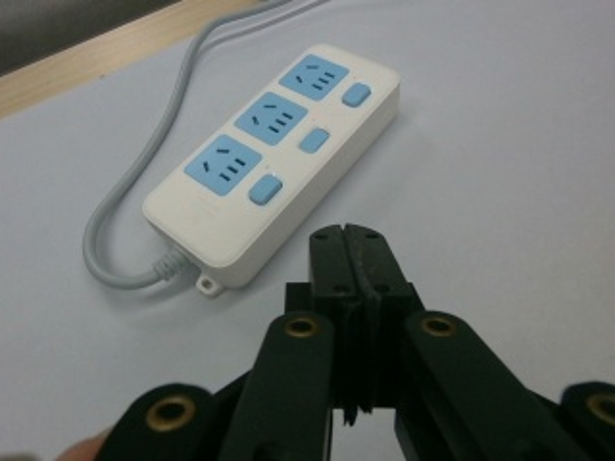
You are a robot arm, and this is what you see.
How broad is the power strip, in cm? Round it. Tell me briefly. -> The true width of the power strip is 7 centimetres.
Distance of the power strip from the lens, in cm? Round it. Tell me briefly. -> The depth of the power strip is 22 centimetres.
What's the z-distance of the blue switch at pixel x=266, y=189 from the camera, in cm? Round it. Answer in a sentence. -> The image puts the blue switch at pixel x=266, y=189 at a depth of 22 centimetres.
